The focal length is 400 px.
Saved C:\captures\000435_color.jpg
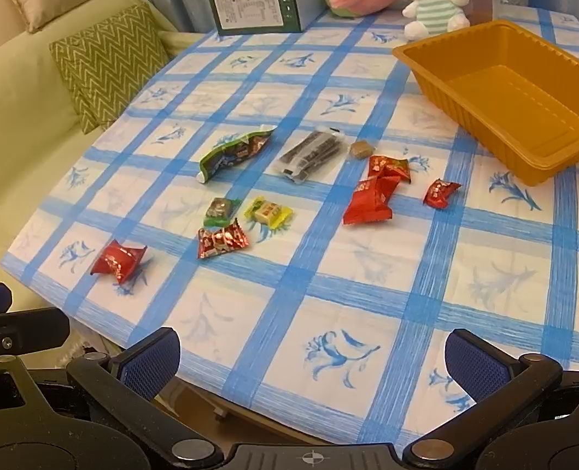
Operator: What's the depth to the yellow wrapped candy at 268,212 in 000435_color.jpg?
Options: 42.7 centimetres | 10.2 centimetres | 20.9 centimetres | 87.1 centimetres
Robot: 42.7 centimetres
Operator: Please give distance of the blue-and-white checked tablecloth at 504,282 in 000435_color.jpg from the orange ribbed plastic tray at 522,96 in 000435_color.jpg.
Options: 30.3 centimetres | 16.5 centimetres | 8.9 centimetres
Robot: 30.3 centimetres
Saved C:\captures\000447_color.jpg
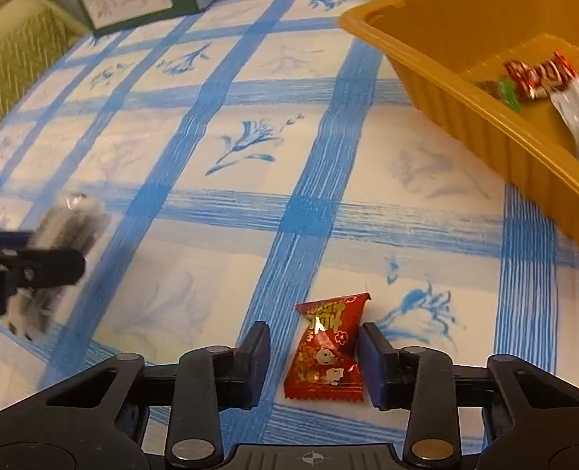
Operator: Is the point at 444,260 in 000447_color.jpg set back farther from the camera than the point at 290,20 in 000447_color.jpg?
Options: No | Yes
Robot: No
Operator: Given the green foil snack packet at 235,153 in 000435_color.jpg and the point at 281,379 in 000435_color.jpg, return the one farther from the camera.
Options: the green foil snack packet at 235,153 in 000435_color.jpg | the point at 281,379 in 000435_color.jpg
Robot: the green foil snack packet at 235,153 in 000435_color.jpg
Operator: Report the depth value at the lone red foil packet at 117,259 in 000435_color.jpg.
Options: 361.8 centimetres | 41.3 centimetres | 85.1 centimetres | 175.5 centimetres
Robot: 41.3 centimetres
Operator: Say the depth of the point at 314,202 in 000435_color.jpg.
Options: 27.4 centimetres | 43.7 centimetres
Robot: 43.7 centimetres
